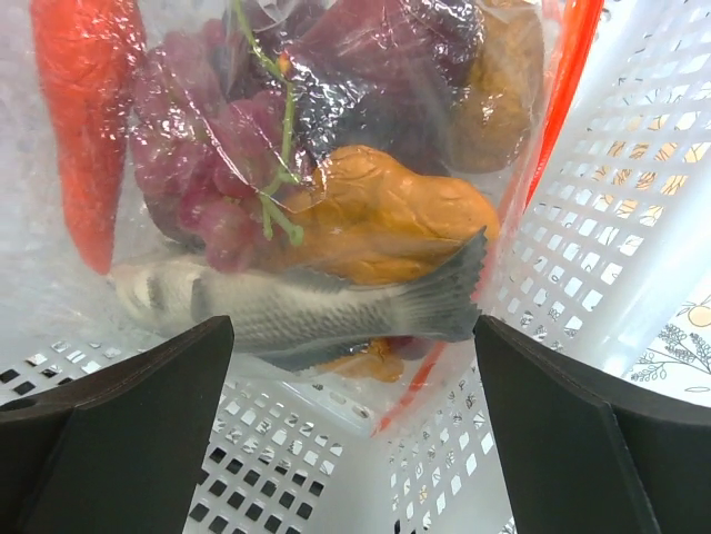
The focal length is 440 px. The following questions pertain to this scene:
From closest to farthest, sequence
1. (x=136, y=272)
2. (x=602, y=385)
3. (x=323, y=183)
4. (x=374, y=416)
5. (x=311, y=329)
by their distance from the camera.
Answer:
(x=602, y=385) < (x=323, y=183) < (x=311, y=329) < (x=136, y=272) < (x=374, y=416)

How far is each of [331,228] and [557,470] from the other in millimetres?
106

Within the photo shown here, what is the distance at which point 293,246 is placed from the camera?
6.67 inches

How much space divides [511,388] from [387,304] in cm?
6.2

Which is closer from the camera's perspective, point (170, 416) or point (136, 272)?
point (170, 416)

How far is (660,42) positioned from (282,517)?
0.273 meters

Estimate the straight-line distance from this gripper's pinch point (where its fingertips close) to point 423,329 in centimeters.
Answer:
3.5

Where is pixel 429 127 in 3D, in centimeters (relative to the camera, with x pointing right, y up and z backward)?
(2.7, 5.4, -16.2)

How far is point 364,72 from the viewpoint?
0.506 ft

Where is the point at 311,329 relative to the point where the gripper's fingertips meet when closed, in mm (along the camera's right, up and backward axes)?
(-17, -5, -30)

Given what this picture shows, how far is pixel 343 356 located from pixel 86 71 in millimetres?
157

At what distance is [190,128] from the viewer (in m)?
0.166

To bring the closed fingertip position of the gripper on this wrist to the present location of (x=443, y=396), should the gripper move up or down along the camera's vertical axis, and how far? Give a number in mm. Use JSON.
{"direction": "down", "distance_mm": 51}

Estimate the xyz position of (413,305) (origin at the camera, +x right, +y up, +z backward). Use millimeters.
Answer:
(22, -13, -164)

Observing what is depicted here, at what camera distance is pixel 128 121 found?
178 millimetres

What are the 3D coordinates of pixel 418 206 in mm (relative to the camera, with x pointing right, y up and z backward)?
(22, 23, -152)

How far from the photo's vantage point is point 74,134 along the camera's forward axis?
18.7cm

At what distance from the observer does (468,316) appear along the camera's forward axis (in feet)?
0.540

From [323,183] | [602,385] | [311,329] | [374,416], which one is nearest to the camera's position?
[602,385]

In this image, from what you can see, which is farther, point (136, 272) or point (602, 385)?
point (136, 272)

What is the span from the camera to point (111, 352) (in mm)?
243

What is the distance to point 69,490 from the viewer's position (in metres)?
0.067

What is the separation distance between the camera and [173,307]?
196 millimetres

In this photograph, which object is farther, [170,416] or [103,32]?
[103,32]

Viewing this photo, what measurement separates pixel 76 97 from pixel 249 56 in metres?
0.077

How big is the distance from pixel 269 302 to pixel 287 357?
0.113ft

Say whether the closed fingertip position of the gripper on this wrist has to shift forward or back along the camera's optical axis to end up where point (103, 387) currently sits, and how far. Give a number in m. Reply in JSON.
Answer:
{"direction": "back", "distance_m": 0.064}
